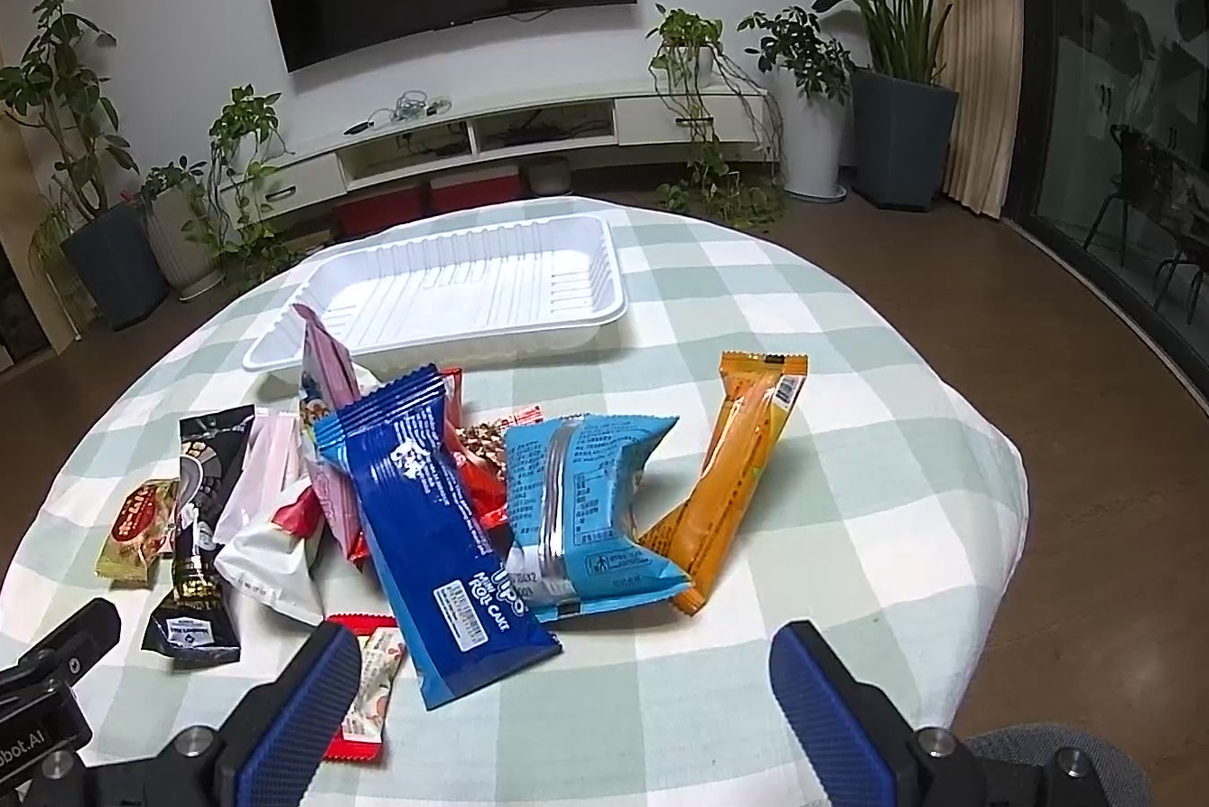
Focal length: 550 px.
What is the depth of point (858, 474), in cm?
25.3
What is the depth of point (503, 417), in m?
0.314
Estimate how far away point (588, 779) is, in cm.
17.3
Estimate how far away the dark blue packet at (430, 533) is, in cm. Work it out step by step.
Actual size ≈ 12.3 cm
Endpoints: (369, 394), (495, 680)
Size in pixels = √((495 - 369)² + (680 - 394)²) = 313 px
Depth = focal length · actual size / size in pixels = 550 · 12.3 / 313 = 21.6 cm
